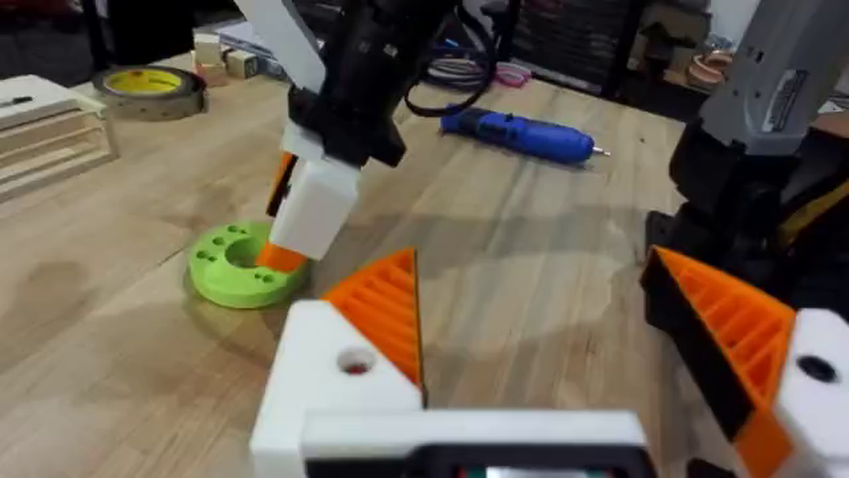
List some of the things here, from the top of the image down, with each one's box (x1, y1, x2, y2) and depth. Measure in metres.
small wooden block: [194, 33, 222, 64], 0.627 m
small wooden block: [224, 49, 259, 80], 0.682 m
small wooden block: [195, 62, 228, 88], 0.650 m
pink cable: [496, 62, 532, 88], 0.886 m
tape roll: [92, 66, 207, 121], 0.548 m
blue electric screwdriver: [440, 108, 610, 165], 0.627 m

